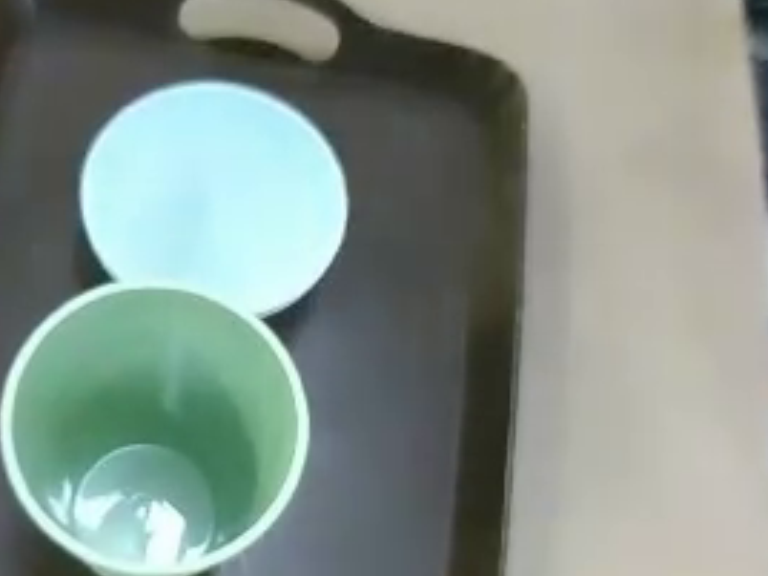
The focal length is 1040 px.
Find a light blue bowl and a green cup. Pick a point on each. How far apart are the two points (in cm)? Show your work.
Light blue bowl: at (213, 184), depth ≈ 44.4 cm
Green cup: at (156, 428), depth ≈ 42.6 cm
Offset across the image ≈ 10.6 cm
Depth offset = 44.4 − 42.6 = 1.8 cm
Distance = √(offset across the image² + depth offset²) = √(10.6² + 1.8²) = 10.8 cm
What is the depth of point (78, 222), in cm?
48.7
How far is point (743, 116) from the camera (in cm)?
56.6
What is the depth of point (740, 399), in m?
0.504
